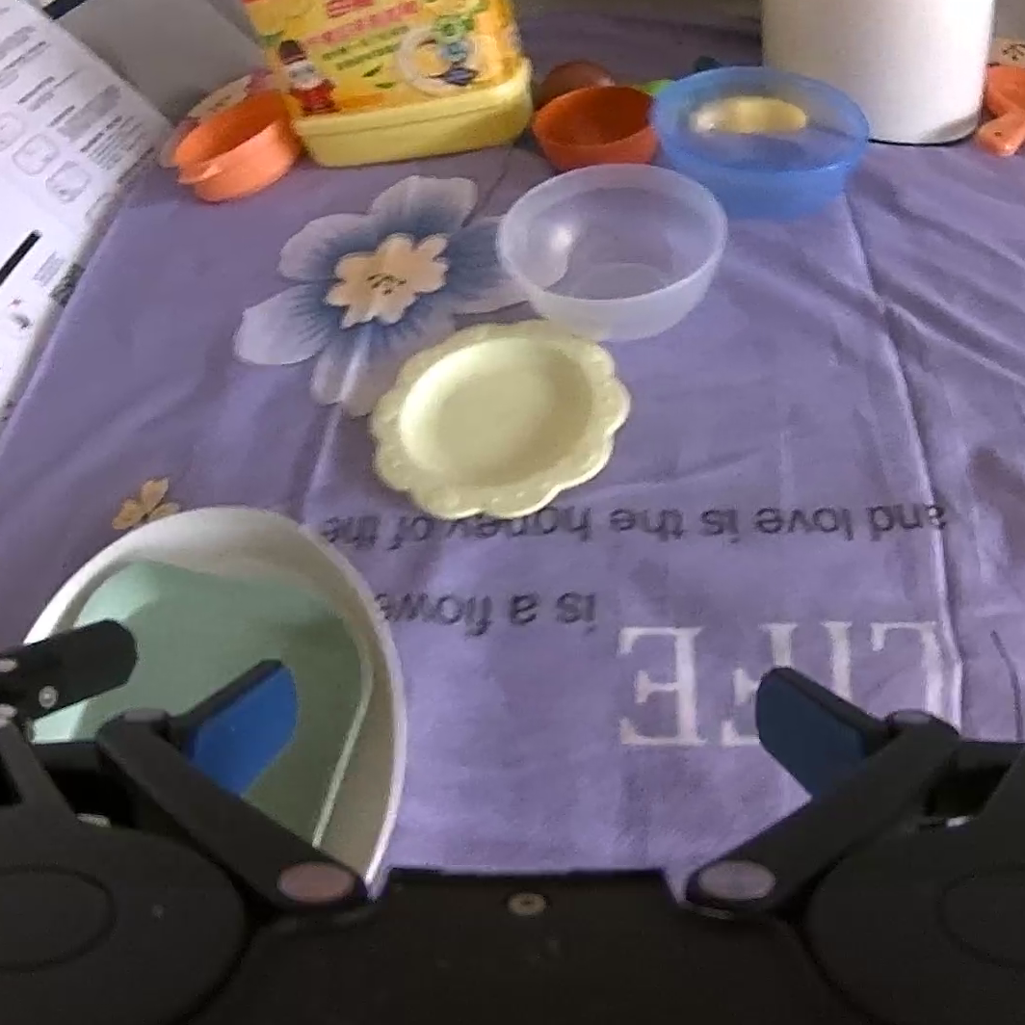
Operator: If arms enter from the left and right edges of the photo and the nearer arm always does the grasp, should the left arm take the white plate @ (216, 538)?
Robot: yes
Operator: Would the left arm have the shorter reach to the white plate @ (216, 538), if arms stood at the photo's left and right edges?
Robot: yes
